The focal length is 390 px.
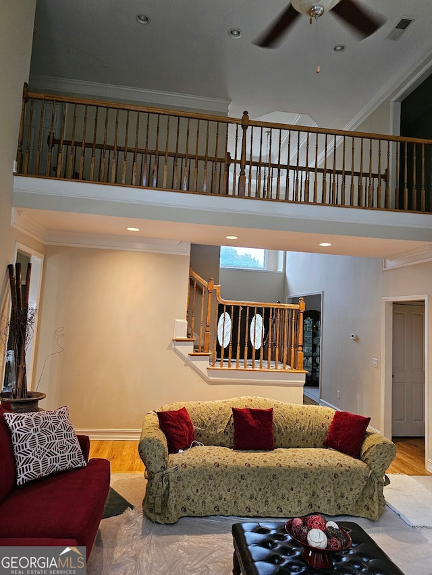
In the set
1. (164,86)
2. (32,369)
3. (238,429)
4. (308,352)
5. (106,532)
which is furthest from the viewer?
(308,352)

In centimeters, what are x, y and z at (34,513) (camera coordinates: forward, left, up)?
(217, 100, -125)

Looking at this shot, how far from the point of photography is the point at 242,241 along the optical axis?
5035 mm

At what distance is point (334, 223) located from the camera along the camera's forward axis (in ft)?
14.3

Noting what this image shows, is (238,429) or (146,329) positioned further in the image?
(146,329)

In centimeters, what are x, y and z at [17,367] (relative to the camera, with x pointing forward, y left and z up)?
(381, 192, -77)

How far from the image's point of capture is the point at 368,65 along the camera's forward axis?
5.25 meters

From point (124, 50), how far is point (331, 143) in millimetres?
3781

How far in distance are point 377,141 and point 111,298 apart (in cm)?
464

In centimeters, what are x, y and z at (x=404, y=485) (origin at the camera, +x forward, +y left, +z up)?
(412, -198, -208)

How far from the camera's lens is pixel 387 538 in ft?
10.0

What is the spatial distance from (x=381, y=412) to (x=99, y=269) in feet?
14.5

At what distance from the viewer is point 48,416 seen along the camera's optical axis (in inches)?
113

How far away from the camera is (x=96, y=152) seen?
596 cm

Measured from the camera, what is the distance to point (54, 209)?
400cm

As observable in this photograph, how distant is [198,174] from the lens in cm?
627

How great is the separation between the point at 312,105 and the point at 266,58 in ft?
4.63

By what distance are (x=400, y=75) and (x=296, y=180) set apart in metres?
2.50

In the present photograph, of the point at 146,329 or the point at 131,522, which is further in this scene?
the point at 146,329

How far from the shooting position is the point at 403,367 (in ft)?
19.7

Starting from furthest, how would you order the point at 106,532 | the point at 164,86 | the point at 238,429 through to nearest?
the point at 164,86 > the point at 238,429 > the point at 106,532

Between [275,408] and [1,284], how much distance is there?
117 inches

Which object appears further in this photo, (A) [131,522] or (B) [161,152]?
(B) [161,152]
